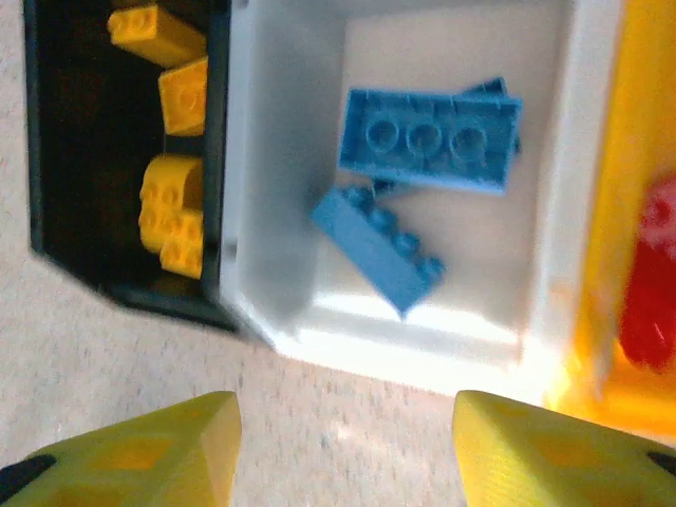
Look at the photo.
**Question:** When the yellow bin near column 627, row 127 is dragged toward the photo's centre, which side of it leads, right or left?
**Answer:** Left

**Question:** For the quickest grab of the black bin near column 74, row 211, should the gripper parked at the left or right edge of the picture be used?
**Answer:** Left

